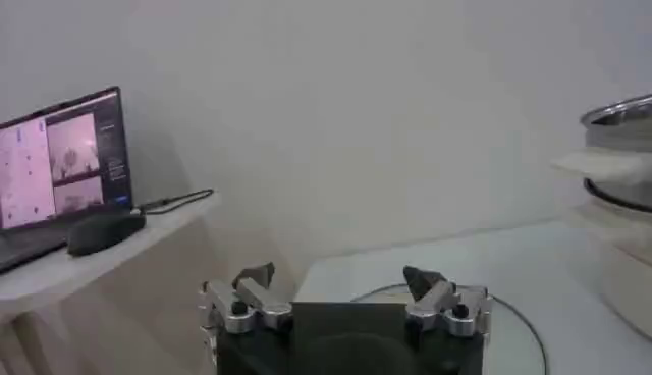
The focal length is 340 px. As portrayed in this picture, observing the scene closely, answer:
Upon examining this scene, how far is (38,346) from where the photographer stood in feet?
3.529

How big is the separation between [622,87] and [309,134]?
0.558 meters

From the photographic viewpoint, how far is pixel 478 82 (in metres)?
0.615

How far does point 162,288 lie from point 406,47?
838 mm

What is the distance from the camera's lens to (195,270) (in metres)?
0.855

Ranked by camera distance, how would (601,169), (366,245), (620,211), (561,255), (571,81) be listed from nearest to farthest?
(601,169) → (620,211) → (561,255) → (571,81) → (366,245)

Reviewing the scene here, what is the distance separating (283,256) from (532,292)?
0.505m

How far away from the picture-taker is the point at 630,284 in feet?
1.117

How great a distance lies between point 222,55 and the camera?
2.308 ft

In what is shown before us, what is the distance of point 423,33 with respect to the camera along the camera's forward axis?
614 millimetres

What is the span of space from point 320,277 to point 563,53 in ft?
1.956

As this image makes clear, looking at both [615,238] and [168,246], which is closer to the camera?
[615,238]

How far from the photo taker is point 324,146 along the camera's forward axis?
0.704 metres

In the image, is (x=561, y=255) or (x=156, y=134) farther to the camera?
(x=156, y=134)

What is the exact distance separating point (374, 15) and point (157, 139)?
550mm

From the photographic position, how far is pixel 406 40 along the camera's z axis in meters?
0.623

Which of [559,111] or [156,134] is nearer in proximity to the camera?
[559,111]

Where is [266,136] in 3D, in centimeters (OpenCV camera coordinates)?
(-12.4, -11.2, 72.6)

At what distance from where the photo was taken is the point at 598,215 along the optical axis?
1.085 feet

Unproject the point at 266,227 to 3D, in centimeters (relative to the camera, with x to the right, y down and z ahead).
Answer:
(-13.3, 9.2, 77.9)

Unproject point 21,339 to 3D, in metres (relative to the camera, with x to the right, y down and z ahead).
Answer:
(-0.977, 0.492, 1.085)

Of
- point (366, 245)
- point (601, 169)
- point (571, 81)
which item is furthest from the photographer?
point (366, 245)

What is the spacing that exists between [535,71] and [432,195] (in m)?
0.284
